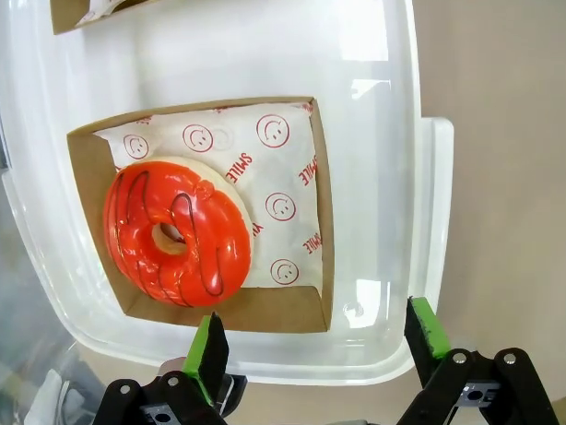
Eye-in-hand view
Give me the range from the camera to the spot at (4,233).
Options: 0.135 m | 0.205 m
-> 0.205 m
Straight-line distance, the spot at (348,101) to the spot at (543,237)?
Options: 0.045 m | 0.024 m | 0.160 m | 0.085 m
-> 0.160 m
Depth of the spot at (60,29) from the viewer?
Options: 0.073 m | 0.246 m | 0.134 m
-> 0.134 m
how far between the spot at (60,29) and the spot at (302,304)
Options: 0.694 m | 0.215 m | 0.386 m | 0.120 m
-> 0.215 m
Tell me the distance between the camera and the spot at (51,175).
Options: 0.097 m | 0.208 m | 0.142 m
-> 0.208 m
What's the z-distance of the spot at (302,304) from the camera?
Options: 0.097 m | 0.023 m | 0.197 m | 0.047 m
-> 0.197 m
